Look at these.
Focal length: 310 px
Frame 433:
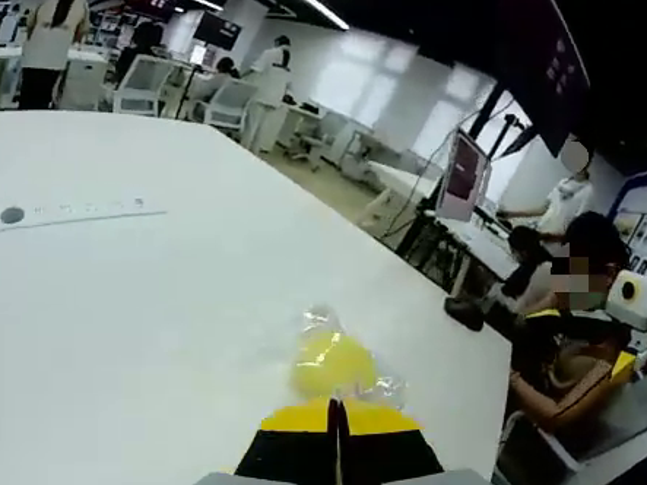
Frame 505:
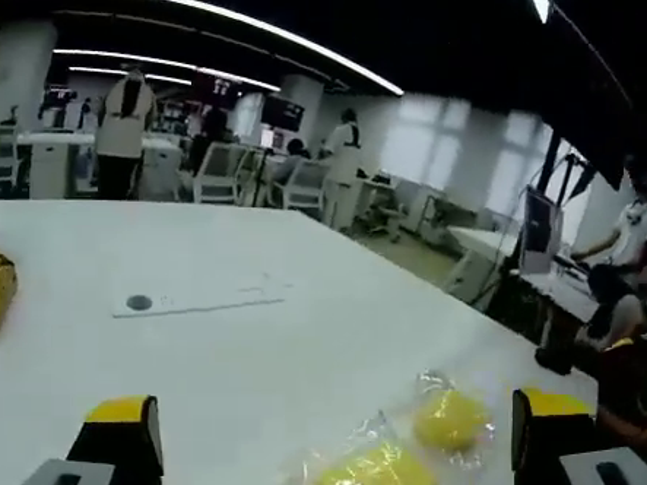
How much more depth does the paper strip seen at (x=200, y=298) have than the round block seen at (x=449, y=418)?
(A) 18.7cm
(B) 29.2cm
A
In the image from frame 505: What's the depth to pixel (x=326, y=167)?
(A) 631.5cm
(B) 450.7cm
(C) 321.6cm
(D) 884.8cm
C
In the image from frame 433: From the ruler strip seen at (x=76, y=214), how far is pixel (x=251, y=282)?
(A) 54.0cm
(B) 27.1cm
B
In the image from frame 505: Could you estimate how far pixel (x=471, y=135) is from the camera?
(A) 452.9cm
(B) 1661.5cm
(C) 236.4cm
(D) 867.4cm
A
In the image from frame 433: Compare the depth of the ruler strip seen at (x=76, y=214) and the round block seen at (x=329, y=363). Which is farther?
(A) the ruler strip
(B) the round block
A
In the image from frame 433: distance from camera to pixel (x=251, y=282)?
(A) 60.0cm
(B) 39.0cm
B
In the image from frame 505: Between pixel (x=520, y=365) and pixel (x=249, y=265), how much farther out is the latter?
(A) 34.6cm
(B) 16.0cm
B
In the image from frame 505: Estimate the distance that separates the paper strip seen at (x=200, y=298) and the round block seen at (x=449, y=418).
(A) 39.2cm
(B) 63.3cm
A
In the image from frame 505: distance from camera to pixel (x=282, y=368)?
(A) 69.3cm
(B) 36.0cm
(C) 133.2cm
B
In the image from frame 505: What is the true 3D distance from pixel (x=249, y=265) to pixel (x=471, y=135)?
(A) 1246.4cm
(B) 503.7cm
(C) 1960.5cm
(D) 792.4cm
B
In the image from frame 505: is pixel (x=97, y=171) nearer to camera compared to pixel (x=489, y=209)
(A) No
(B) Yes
B
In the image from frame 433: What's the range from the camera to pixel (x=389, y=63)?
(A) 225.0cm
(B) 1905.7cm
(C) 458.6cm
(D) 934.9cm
C
